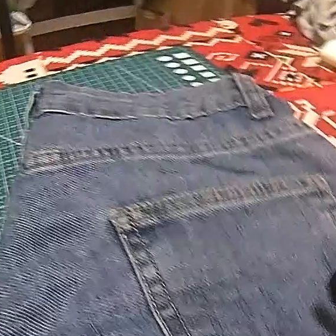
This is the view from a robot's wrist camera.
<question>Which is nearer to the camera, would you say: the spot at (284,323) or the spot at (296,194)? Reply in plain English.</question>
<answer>Between the spot at (284,323) and the spot at (296,194), the one more in the foreground is the spot at (284,323).</answer>
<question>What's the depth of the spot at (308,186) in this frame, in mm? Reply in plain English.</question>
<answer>From the viewpoint of this photo, the spot at (308,186) is 229 mm away.</answer>
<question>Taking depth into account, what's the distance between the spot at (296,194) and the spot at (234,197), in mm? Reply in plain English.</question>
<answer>From the spot at (296,194) to the spot at (234,197) it is 34 mm.</answer>
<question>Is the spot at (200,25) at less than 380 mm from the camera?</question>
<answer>no</answer>
